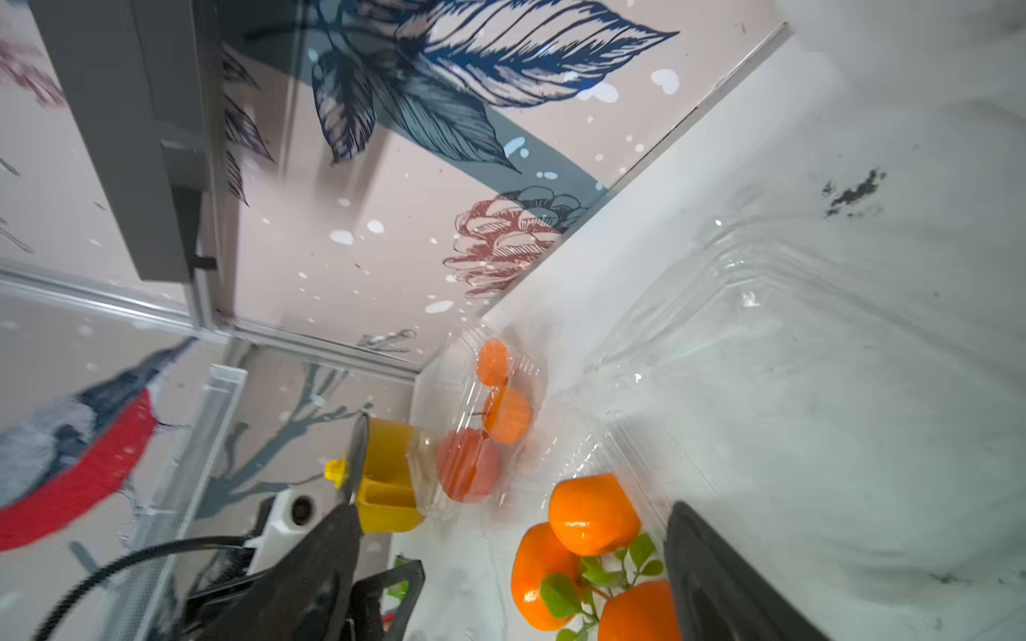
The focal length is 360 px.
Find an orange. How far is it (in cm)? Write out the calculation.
Pixel: (593, 517)
Endpoints: (553, 530), (629, 500)
Size in pixels = √((629 − 553)² + (530 − 500)²) = 82 px
Physical size ≈ 5.5 cm
Depth = focal length × physical size ÷ size in pixels = 360 × 5.5 ÷ 82 = 24.1 cm
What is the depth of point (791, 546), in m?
0.186
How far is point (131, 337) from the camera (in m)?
0.642
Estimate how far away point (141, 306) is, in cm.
64.6
